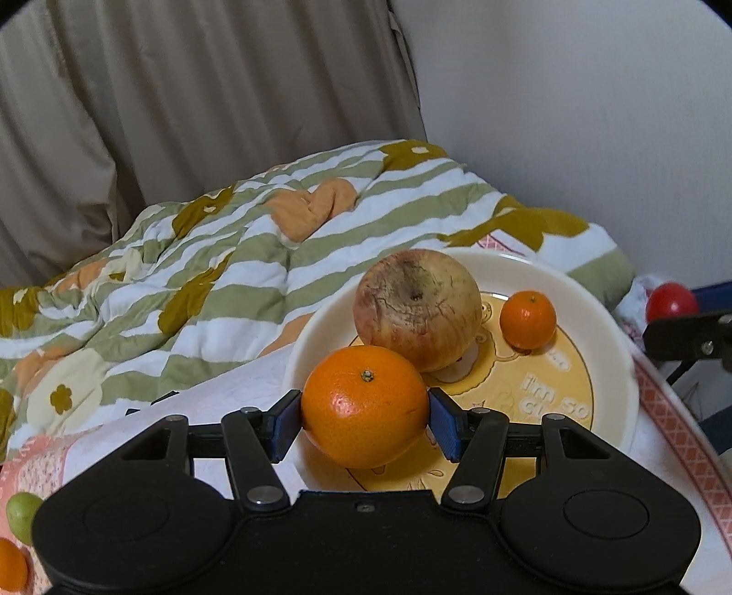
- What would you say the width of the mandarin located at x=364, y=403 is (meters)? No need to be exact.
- I'd say 0.05 meters.
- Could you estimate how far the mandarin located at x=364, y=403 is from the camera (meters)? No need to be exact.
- 0.13 meters from the camera.
